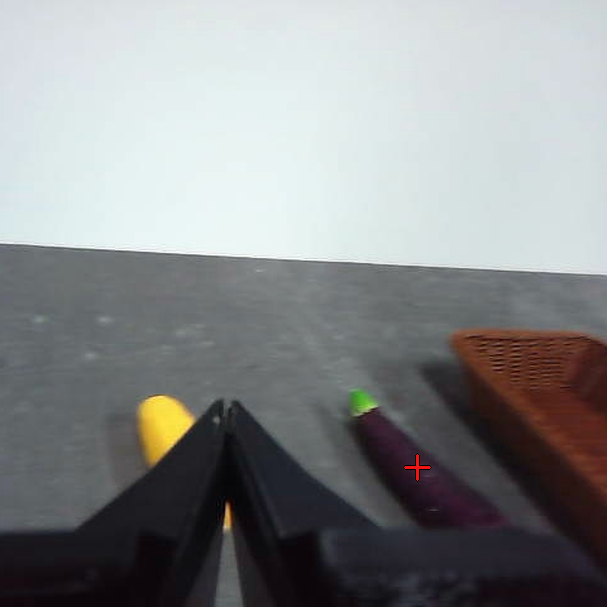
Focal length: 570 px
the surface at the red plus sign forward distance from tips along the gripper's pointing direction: 9.4 inches
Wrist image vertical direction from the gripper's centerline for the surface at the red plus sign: Down
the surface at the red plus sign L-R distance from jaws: Right by 5.5 inches
